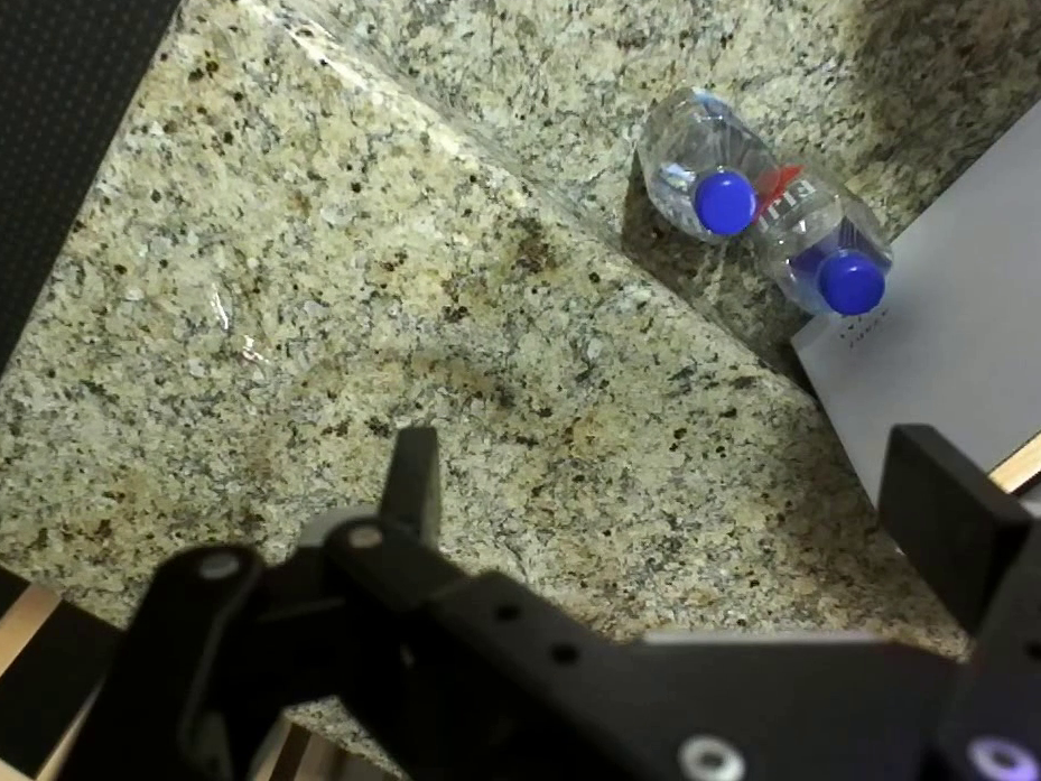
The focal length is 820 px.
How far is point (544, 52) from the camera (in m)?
0.554
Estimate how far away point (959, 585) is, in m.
0.134
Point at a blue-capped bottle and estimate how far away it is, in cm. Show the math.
Location: (709, 163)
Endpoints: (658, 210), (744, 123)
Span in the image = sqrt((744 - 658)^2 + (210 - 123)^2) = 122 px
Real span: about 6.4 cm
Depth = focal length * real span / span in the image = 820 * 6.4 / 122 = 43.0 cm
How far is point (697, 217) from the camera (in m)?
0.452
